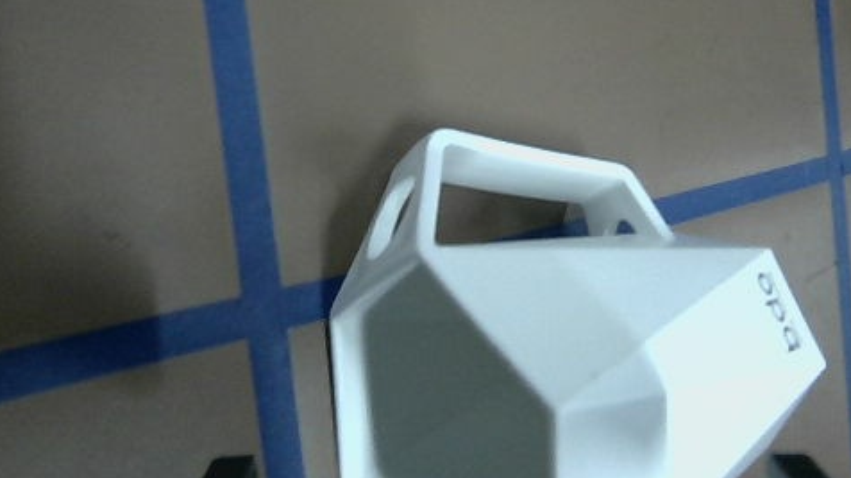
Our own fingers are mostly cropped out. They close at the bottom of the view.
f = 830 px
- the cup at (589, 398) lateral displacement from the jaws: 0.5 in right.
